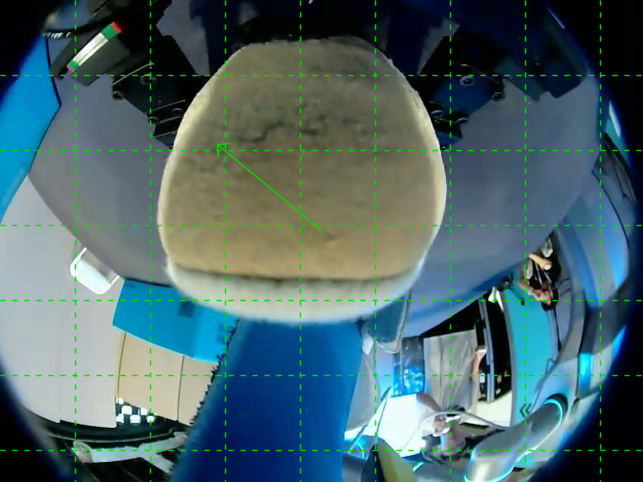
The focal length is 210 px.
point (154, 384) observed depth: 149 centimeters.
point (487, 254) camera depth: 23 centimeters.
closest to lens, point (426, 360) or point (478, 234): Point (478, 234).
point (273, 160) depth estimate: 5 centimeters.
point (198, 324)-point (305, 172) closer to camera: Point (305, 172).
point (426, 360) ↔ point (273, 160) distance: 156 centimeters.
